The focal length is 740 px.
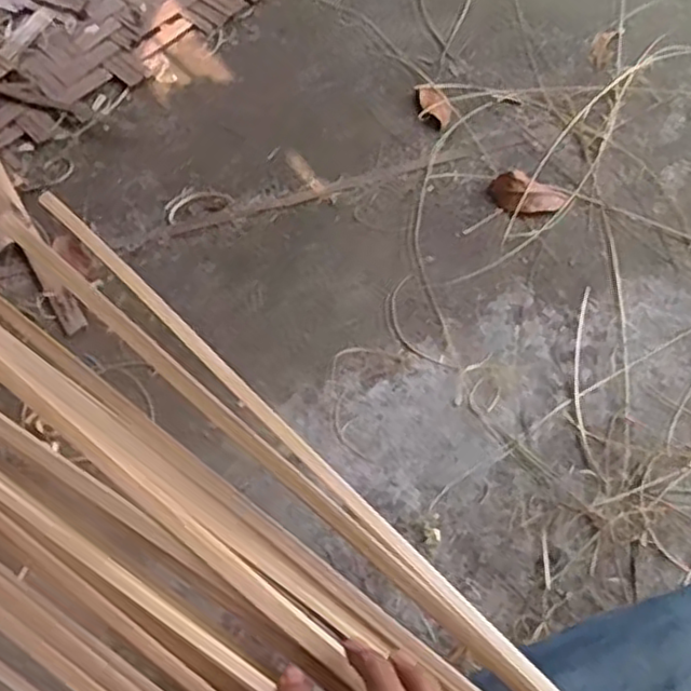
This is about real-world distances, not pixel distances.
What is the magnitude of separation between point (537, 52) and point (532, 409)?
1.739ft

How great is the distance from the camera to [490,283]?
84.0 cm

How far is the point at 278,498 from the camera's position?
2.441ft

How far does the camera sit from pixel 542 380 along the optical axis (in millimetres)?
787

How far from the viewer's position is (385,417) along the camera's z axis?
2.553 ft

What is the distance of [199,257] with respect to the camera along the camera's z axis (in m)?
0.890

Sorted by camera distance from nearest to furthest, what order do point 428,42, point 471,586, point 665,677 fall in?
point 665,677
point 471,586
point 428,42

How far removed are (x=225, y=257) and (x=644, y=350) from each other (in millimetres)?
490

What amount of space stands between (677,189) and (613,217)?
8.9cm

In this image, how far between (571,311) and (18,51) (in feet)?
2.758

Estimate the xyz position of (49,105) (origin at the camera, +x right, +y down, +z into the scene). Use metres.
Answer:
(-0.403, -0.327, 1.003)

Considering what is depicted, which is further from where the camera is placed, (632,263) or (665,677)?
(632,263)

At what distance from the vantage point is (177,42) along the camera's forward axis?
41.54 inches

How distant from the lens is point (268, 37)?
1054 millimetres

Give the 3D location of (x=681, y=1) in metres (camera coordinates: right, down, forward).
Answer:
(0.465, -0.476, 1.020)

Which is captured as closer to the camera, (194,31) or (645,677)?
(645,677)

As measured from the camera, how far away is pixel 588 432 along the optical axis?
0.757m

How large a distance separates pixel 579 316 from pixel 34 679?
65.8cm

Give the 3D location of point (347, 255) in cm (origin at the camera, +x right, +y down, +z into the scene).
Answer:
(0.2, -10.7, 87.7)

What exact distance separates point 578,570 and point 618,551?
1.71 inches

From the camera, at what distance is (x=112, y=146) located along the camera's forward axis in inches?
38.53

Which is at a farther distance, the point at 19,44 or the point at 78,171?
the point at 19,44

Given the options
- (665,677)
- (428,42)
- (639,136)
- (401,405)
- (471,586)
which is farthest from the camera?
(428,42)
